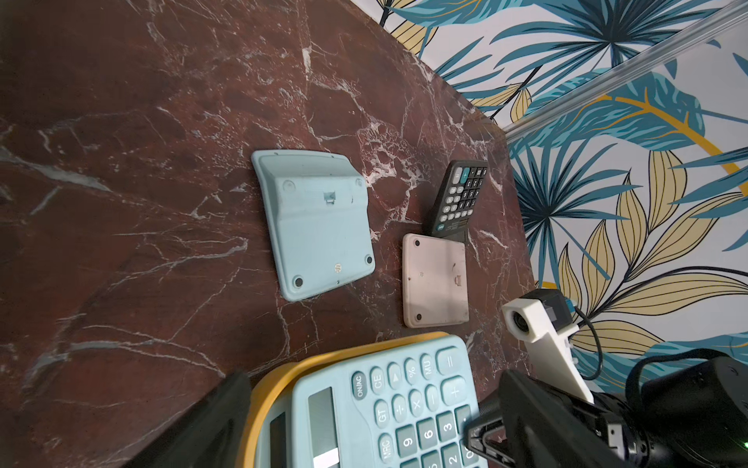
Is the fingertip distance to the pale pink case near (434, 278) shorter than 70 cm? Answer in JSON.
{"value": true}
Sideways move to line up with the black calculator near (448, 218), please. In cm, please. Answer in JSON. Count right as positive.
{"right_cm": 11.8}
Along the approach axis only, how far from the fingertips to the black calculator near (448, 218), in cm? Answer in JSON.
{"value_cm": 31.5}
